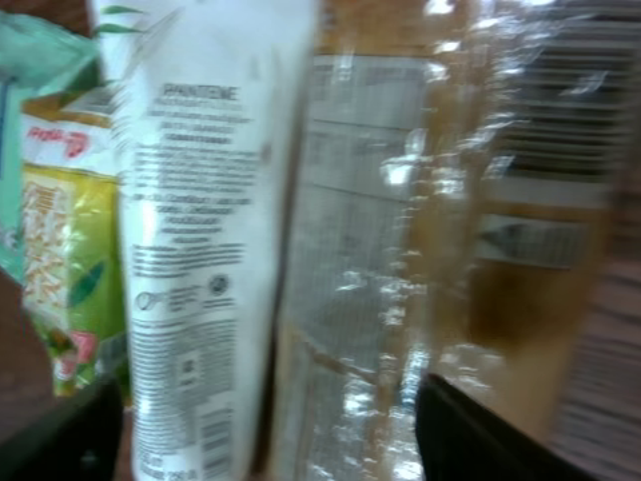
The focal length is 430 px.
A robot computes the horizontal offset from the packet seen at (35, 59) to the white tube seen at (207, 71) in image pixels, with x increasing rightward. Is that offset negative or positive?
positive
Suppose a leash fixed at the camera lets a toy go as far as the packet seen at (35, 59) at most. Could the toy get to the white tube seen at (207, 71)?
yes
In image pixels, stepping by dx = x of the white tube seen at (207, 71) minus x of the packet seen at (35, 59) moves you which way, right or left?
right
